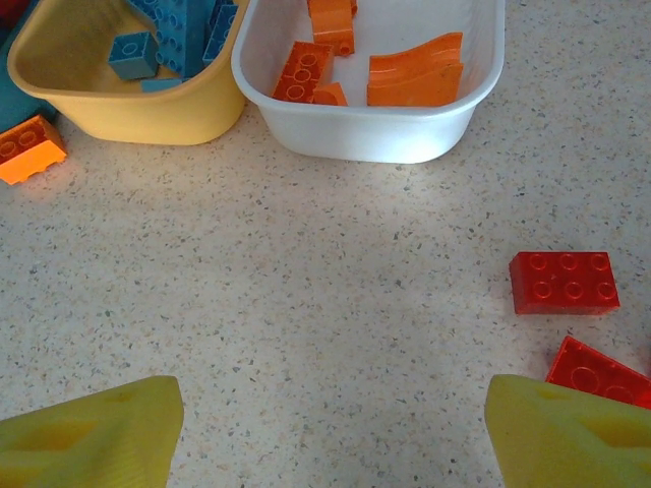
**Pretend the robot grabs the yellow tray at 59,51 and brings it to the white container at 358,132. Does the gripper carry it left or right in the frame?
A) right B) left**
A

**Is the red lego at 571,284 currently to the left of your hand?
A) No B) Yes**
A

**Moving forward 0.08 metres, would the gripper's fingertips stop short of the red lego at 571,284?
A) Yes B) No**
A

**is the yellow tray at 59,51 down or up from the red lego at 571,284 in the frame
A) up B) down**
A

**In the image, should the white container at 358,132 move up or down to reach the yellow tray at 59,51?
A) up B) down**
A

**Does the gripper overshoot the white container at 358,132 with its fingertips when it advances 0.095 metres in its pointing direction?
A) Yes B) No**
B

